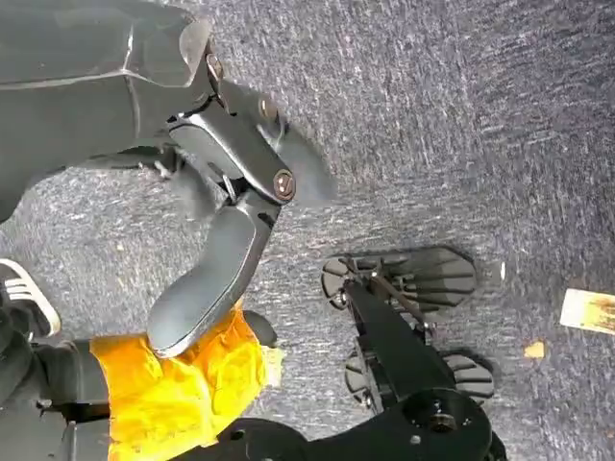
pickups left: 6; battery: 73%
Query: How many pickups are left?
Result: 6 pickups
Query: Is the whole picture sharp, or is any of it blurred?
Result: Much of it is fairly clear, but part of the dark gripper near the top is blurred.
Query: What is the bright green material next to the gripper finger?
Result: The bright material by the gripper finger is orange, not green.
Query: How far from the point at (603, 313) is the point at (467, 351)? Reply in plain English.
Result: Best guess: 7.2 inches.
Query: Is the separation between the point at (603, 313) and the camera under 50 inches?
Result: Yes
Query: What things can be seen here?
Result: Robot gripper parts, orange cloth or wrap, carpet, a striped shoe, black mechanical parts, small scraps
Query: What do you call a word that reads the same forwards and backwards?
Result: A palindrome
